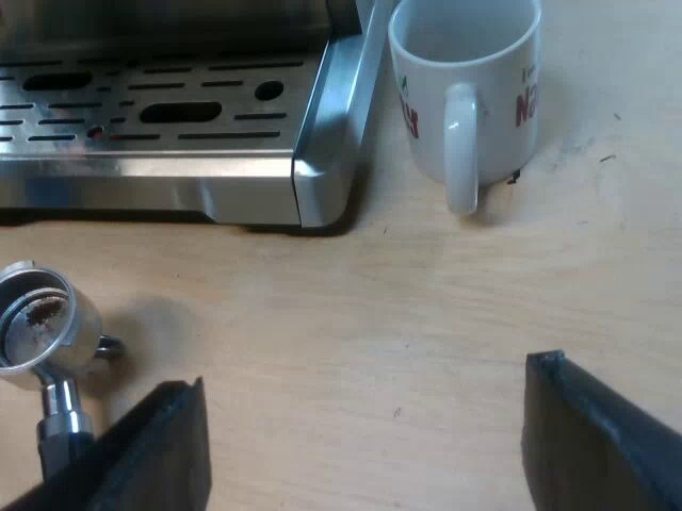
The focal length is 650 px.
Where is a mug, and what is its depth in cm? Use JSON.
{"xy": [464, 75], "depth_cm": 33.4}
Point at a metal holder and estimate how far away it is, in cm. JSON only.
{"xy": [37, 319], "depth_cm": 35.1}
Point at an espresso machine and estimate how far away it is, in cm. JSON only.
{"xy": [160, 181], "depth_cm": 39.5}
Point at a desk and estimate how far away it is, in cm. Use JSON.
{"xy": [426, 298], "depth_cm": 36.6}
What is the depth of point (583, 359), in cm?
32.7
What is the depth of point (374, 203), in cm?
41.4
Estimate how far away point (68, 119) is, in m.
0.43
